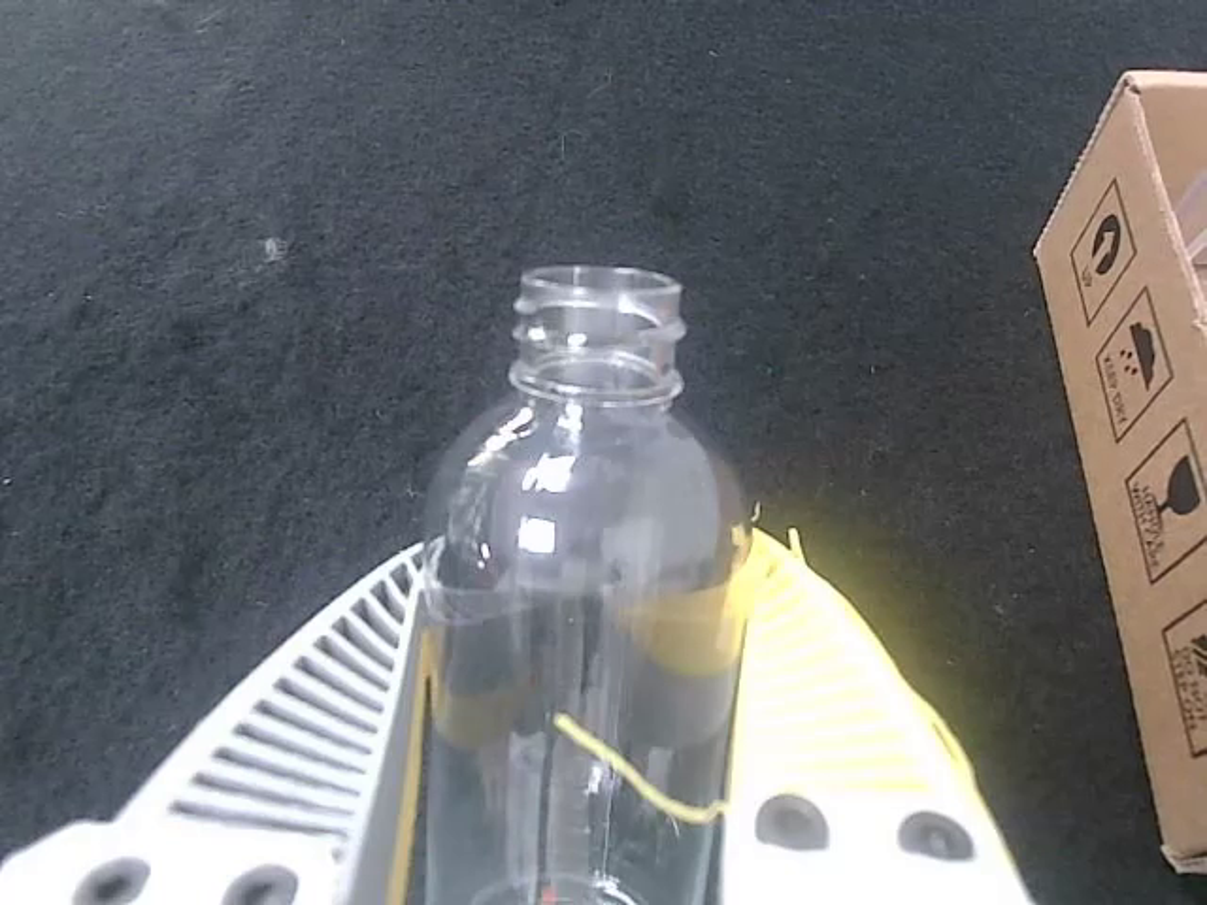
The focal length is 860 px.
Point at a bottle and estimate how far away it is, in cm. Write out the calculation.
Position in the image: (589, 532)
Opposite edges: (425, 585), (728, 585)
Size in pixels = 728 - 425 = 303 px
True size: about 3.8 cm
Distance = focal length * true size / size in pixels = 860 * 3.8 / 303 = 10.8 cm
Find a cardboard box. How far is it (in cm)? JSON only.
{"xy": [1121, 283], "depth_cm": 18.3}
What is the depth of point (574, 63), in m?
0.298
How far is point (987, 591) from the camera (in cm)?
18.1
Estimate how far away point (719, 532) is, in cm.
10.8
